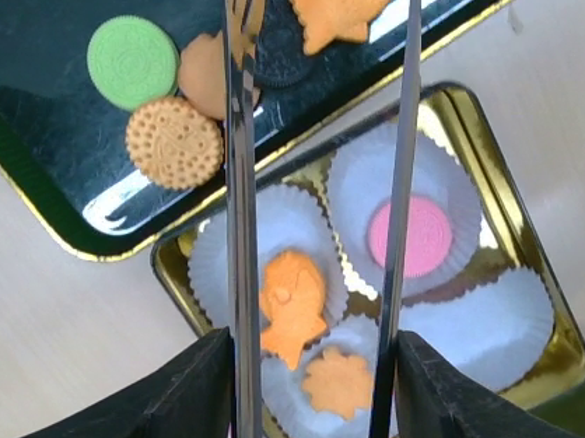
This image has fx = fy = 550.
Please determine whether the paper cup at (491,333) is within 30 cm of the gripper's fingertips in straight-line distance. (Y/N)
Answer:
Y.
Looking at the frame, which way is the paper cup from the green cookie at (130,55), up or down?
Answer:
down
Horizontally in the photo, is the path from the paper cup to the green cookie at (130,55) to the right or to the left?
Answer:
left
In the picture, would the pink cookie at (430,232) be moved right or left to get to the green cookie at (130,55)?
Answer:
left
Does pushing the gripper 5.5 cm ahead make its fingertips undershoot the pink cookie at (430,232)? (Y/N)
Answer:
Y.
Is 20 cm of forward travel enough to carry the fingertips beyond the point where they line up with the green cookie at (130,55)? (Y/N)
Answer:
Y.
Toward the paper cup, does the pink cookie at (430,232) need to move up or down in the image?
Answer:
down
